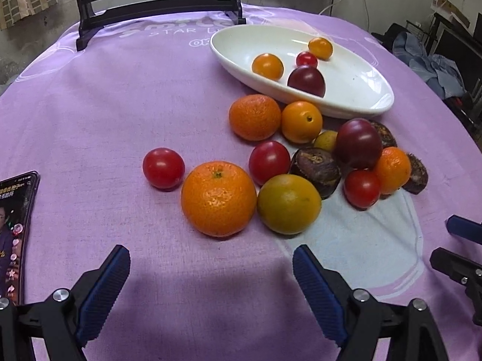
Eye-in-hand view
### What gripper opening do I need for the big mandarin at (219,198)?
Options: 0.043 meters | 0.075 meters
0.043 meters

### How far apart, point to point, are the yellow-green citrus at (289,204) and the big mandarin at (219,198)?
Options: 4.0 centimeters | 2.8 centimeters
4.0 centimeters

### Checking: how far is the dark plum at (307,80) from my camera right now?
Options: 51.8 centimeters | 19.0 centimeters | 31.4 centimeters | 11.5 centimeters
19.0 centimeters

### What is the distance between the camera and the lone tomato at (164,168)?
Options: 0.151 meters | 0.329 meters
0.151 meters

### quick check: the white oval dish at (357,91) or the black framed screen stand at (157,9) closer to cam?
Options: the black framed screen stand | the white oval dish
the white oval dish

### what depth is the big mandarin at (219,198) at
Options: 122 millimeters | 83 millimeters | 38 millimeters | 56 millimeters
122 millimeters

